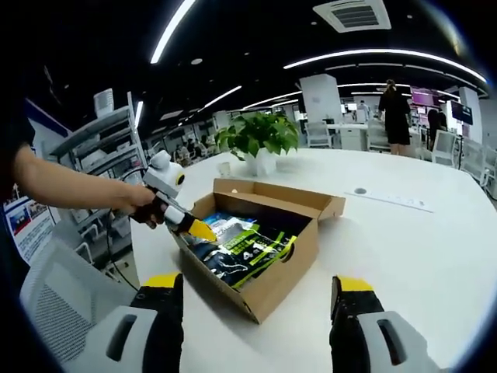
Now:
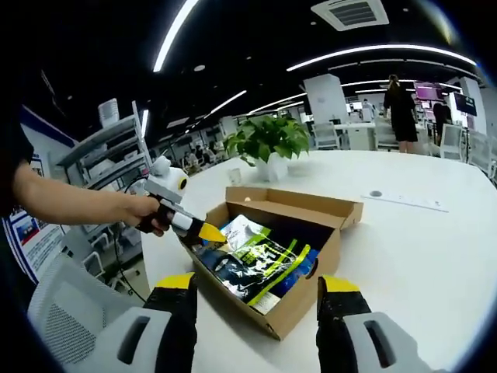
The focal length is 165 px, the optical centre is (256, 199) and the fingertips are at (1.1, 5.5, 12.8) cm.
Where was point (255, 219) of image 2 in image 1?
[241, 209]
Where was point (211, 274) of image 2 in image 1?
[198, 261]
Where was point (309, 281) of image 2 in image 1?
[286, 265]
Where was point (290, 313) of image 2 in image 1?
[267, 295]
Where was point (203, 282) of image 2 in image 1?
[189, 269]
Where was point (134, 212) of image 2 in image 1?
[131, 201]
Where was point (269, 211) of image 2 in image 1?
[252, 201]
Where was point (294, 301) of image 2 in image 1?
[270, 283]
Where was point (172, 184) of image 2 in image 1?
[170, 179]
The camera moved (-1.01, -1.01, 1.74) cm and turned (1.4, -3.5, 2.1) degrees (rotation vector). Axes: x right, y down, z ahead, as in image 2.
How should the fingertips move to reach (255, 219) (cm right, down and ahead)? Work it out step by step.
Same point in image 1: (241, 209)
Lens distortion: small
Corrected for the turn = (241, 209) rotated by (-1.4, 3.5, -2.1) degrees = (252, 213)
Disparity in y = 213 − 219 = -6 px, too small to triangulate
Depth ≈ 34.6 cm
Right of the camera = (x − centre x) × depth / focal length = (255 − 256) × 34.6 / 165 = -0.2 cm
Down from the camera = (y − centre y) × depth / focal length = (219 − 199) × 34.6 / 165 = 4.2 cm
Offset = (right, down, depth) − fingertips = (-0.2, 4.2, 34.6) − (1.1, 5.5, 12.8) = (-1.3, -1.3, 21.8) cm
If I closed now, would that point be between the fingertips? no
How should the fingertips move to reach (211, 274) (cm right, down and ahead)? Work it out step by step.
Same point in image 1: (198, 261)
Lens distortion: too large to triangulate
Depth ≈ 21.5 cm
Right of the camera ≈ -6.5 cm
Down from the camera ≈ 10.8 cm
Offset = (right, down, depth) − fingertips = (-6.5, 10.8, 21.5) − (1.1, 5.5, 12.8) = (-7.6, 5.3, 8.7) cm
If I closed now, would that point be between the fingertips? no
